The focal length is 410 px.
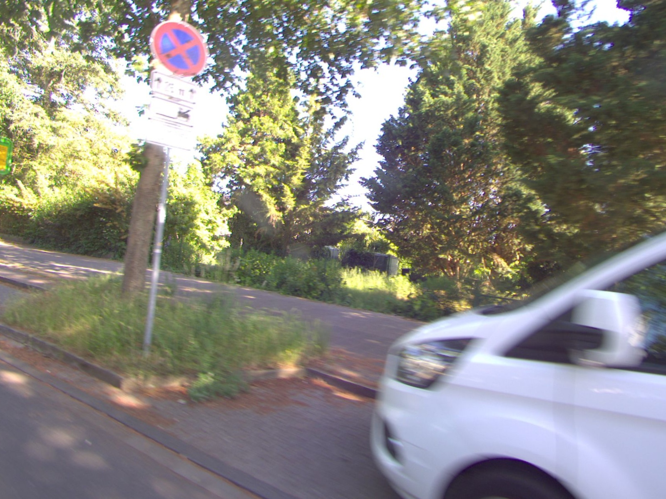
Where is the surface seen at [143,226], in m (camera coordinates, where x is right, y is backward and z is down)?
(-2.70, -5.98, -0.32)

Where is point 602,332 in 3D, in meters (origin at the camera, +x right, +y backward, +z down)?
(1.09, -1.62, 0.32)

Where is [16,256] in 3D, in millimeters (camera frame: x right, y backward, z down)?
(-10231, -13663, 238)

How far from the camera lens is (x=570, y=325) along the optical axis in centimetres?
180

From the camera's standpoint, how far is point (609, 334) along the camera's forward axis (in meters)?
1.61

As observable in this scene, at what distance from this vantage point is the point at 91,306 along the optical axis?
19.0 feet

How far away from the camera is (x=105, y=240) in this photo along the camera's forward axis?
54.3ft

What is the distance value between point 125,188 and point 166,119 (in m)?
13.8

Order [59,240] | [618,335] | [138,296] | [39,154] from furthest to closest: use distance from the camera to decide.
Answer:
[39,154] > [59,240] > [138,296] > [618,335]

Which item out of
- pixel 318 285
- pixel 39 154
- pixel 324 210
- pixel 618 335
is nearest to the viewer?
pixel 618 335

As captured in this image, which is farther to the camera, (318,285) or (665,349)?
(318,285)

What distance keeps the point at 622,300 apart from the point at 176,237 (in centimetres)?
1686

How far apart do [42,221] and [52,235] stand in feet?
4.21

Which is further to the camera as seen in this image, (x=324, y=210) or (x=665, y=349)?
(x=324, y=210)

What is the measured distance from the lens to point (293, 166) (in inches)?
719

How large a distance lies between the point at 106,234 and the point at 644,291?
17304 millimetres

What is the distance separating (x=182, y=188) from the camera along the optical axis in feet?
64.5

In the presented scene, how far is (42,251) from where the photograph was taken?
16.4 meters

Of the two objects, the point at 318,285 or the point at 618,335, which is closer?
the point at 618,335

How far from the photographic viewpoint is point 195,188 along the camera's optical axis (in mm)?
19531

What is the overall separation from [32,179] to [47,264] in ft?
38.3

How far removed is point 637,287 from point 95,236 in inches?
710

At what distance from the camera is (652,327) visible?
5.41 feet
